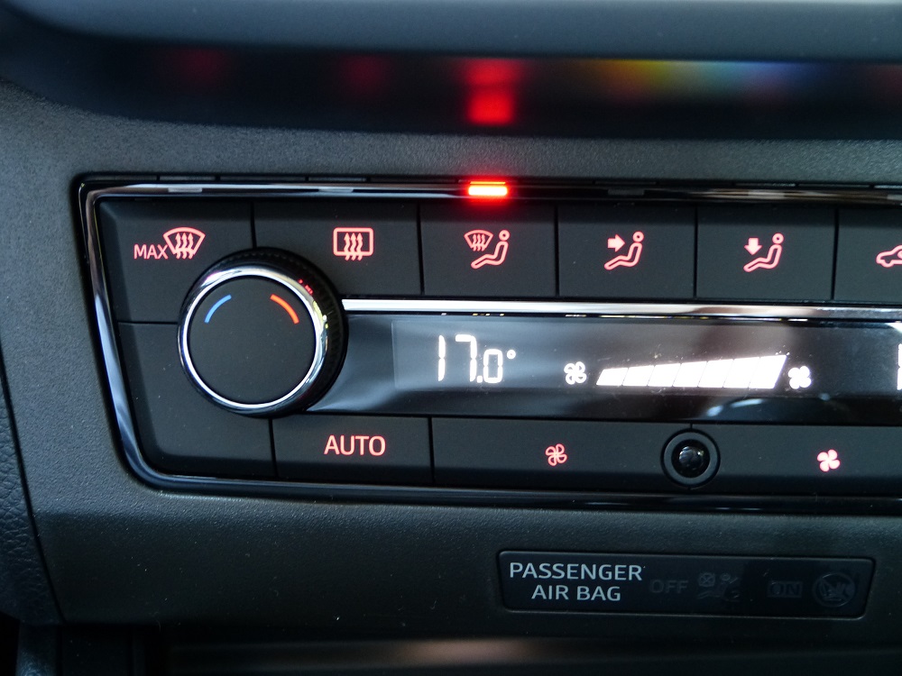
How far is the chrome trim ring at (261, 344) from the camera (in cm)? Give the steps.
Edges: (178, 334), (344, 334)
Actual span ≈ 3.0 cm
Span in the image = 344 − 178 = 166 px
Focal length ≈ 2140 px
Depth = focal length × actual span / span in the image = 2140 × 3.0 / 166 = 38.7 cm
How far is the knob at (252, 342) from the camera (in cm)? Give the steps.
Edges: (178, 332), (346, 332)
Actual span ≈ 3.0 cm
Span in the image = 346 − 178 = 168 px
Depth = focal length × actual span / span in the image = 2140 × 3.0 / 168 = 38.2 cm
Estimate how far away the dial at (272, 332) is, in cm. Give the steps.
Edges: (178, 332), (346, 332)
Actual span ≈ 3.0 cm
Span in the image = 346 − 178 = 168 px
Depth = focal length × actual span / span in the image = 2140 × 3.0 / 168 = 38.2 cm
